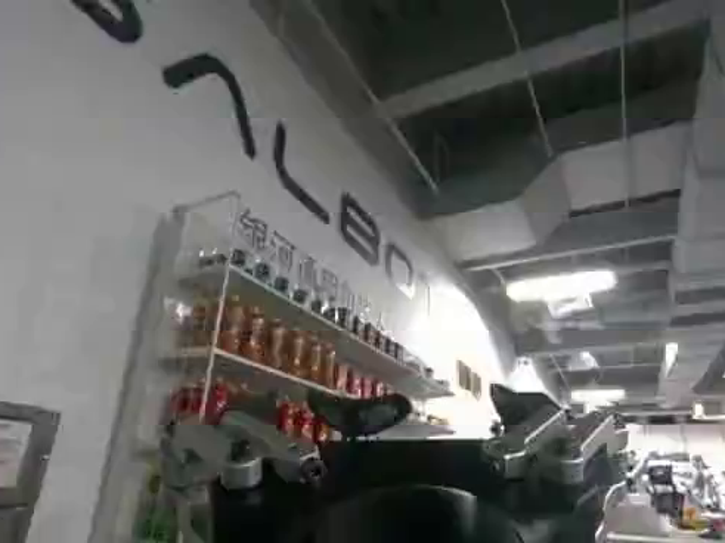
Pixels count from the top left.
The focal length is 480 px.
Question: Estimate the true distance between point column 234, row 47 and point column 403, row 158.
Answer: about 0.97 m

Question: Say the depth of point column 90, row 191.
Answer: about 0.67 m

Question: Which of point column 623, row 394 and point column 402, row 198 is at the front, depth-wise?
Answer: point column 402, row 198

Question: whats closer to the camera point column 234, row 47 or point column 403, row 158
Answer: point column 234, row 47

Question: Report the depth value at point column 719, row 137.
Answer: about 1.59 m

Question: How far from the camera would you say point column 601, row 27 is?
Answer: about 1.41 m

